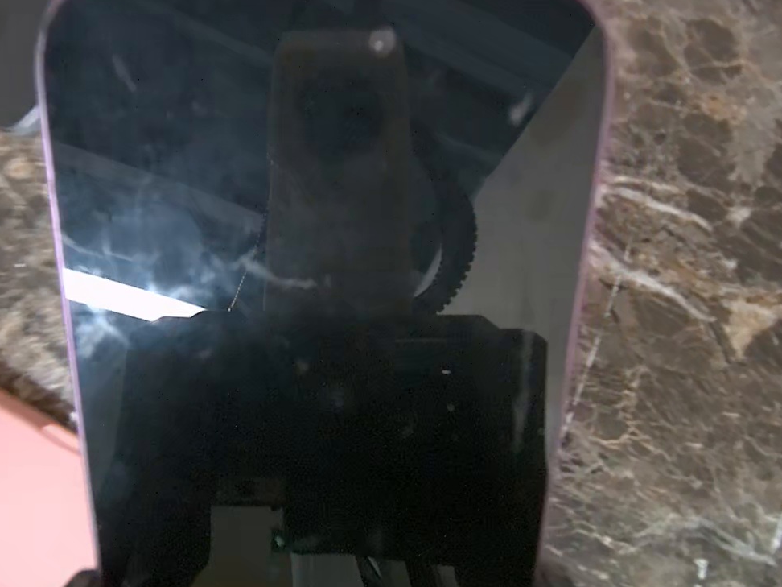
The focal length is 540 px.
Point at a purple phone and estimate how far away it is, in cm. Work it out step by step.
Position in the image: (250, 276)
Edge pixels: (72, 367), (570, 367)
Apparent span = 570 - 72 = 498 px
Actual span ≈ 6.8 cm
Depth = focal length * actual span / apparent span = 540 * 6.8 / 498 = 7.4 cm
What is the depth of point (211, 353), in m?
0.073
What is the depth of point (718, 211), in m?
0.158
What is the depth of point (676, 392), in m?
0.160
